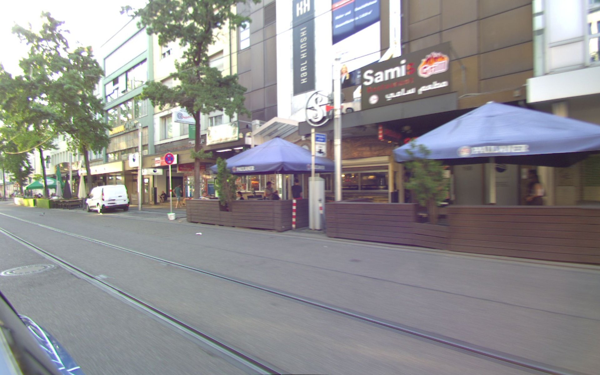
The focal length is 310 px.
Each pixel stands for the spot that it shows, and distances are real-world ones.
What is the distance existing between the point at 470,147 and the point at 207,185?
18420 millimetres

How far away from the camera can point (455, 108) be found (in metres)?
9.15

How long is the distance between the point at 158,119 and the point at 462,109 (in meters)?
24.3

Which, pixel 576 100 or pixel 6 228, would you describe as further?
pixel 6 228

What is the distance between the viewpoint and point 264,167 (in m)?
10.8

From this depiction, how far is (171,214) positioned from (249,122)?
7.32 metres

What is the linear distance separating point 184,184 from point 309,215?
51.5 feet

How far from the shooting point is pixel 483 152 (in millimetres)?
6428

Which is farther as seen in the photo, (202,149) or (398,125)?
(202,149)

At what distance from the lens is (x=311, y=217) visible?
1010 cm

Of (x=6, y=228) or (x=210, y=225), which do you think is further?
(x=6, y=228)

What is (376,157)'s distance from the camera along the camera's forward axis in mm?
13092

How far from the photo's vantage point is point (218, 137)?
16.8m

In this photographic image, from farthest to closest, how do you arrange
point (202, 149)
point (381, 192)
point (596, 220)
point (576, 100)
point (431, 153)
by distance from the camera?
1. point (202, 149)
2. point (381, 192)
3. point (576, 100)
4. point (431, 153)
5. point (596, 220)

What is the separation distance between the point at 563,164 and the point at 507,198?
7.93ft

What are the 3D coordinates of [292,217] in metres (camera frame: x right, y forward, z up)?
(-0.07, 10.13, -0.98)

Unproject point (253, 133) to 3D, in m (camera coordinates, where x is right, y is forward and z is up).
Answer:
(-2.06, 15.54, 2.55)

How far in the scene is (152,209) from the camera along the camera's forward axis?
2291 cm

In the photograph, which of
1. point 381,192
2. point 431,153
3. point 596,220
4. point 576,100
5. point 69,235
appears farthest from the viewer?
point 381,192

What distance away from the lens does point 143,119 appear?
1095 inches

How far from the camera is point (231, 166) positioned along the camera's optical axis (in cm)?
1192

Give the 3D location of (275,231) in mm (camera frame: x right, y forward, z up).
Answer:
(-656, 10178, -1441)

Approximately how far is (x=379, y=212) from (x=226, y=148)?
11.7 m
